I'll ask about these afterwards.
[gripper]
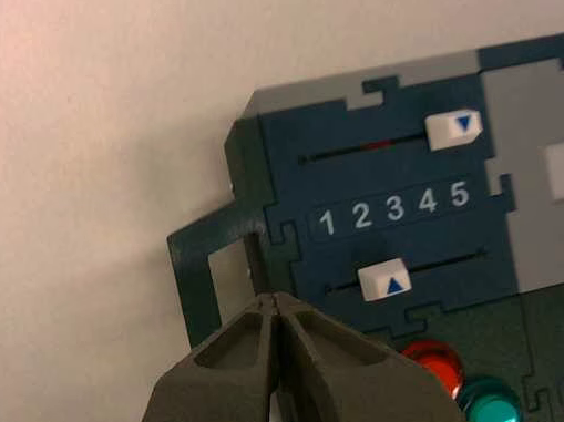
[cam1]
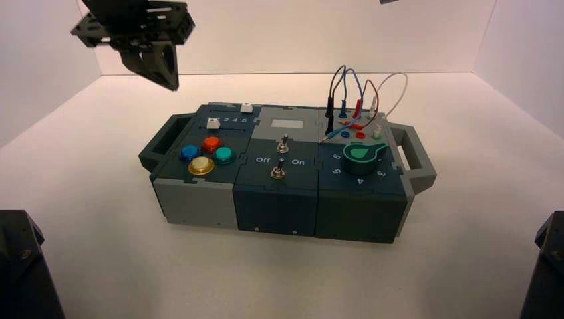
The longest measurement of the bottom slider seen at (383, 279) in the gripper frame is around two centimetres.
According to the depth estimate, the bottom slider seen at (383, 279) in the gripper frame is twenty centimetres from the camera.
